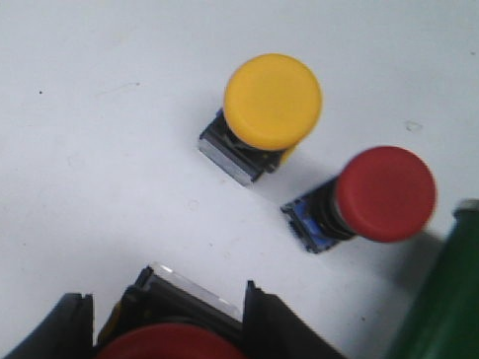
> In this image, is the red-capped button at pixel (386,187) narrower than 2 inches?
Yes
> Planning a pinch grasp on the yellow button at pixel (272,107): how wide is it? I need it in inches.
Probably around 1.5 inches.
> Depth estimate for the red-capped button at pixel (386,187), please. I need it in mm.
182 millimeters from the camera.
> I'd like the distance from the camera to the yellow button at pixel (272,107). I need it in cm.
The depth is 18.3 centimeters.
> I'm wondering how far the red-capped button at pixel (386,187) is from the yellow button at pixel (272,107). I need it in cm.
They're about 5.2 centimeters apart.
